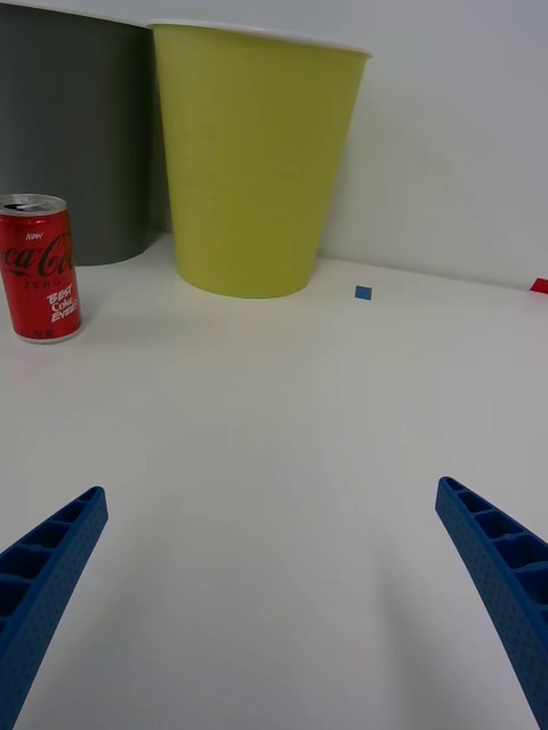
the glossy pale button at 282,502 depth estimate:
Can't see any glossy pale button
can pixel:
39,269
